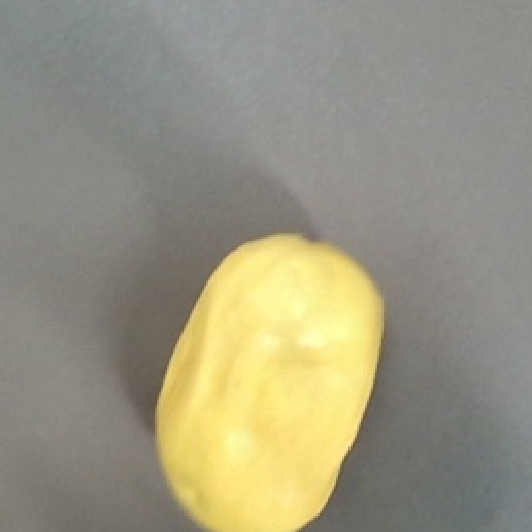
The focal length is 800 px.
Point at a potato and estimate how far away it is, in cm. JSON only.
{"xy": [275, 359], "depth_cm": 18.6}
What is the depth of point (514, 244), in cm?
25.2
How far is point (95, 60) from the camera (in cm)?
23.9
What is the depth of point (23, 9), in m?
0.235
